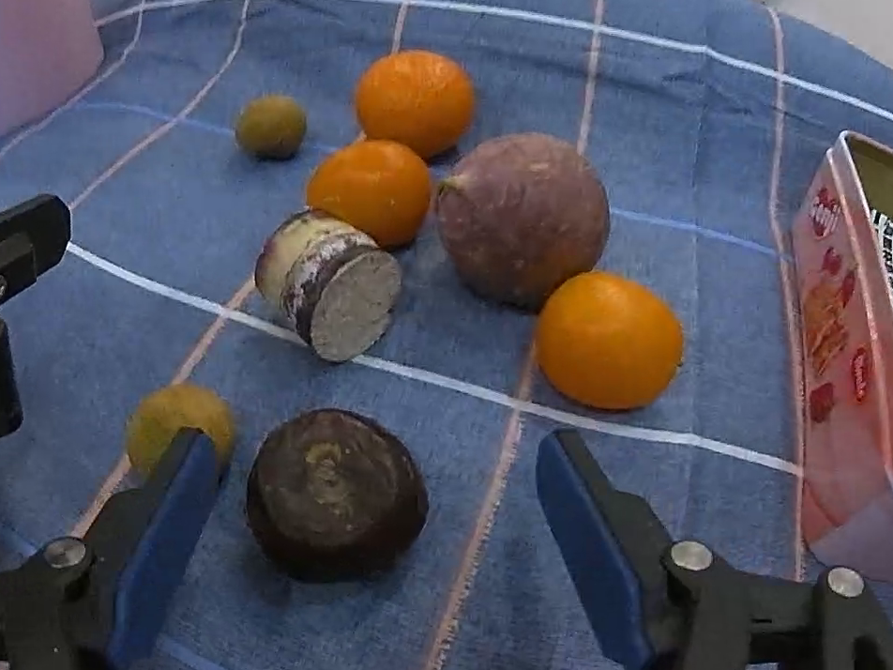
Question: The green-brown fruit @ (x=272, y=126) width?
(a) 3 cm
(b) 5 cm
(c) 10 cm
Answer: a

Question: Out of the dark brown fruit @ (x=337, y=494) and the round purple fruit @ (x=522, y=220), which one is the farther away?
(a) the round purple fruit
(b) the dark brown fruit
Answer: a

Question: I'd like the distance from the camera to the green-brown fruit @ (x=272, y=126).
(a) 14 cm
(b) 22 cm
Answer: b

